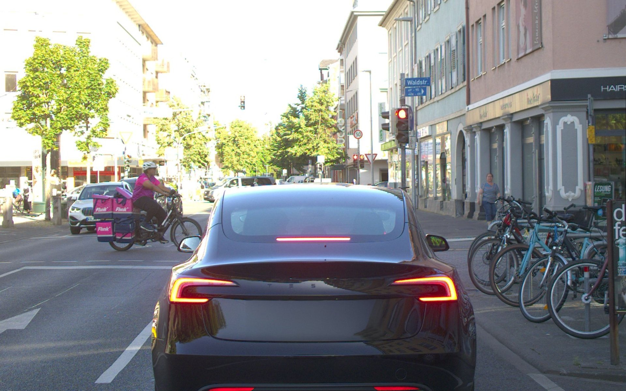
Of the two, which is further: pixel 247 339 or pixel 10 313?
pixel 10 313

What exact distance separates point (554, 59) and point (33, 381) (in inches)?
868

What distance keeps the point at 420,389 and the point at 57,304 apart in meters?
8.59

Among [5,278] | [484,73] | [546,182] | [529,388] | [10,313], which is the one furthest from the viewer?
[484,73]

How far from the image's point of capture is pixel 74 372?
8.74 m

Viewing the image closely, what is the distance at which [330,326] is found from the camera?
572 cm

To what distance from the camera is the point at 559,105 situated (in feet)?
89.0

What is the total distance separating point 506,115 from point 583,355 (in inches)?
999

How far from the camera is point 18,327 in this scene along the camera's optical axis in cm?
1134

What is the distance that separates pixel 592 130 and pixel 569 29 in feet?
8.32

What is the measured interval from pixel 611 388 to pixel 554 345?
76.4 inches

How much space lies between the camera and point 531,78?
31.0 m

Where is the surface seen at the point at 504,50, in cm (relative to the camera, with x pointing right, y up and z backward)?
(606, 438, -3503)

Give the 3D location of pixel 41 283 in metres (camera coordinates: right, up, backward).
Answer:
(-3.98, -1.35, -16.52)

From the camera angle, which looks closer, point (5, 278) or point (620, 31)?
point (5, 278)

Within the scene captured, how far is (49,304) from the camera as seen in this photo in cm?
1350

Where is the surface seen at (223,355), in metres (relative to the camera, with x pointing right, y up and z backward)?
(-0.45, -0.83, -5.72)

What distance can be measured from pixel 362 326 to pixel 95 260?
1589 cm

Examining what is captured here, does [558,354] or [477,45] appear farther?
[477,45]

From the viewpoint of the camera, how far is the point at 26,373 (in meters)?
8.72

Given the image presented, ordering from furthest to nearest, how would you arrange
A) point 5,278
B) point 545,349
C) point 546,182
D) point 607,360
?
point 546,182 > point 5,278 > point 545,349 > point 607,360

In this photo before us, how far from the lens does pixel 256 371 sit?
18.7 feet

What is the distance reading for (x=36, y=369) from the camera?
29.3ft
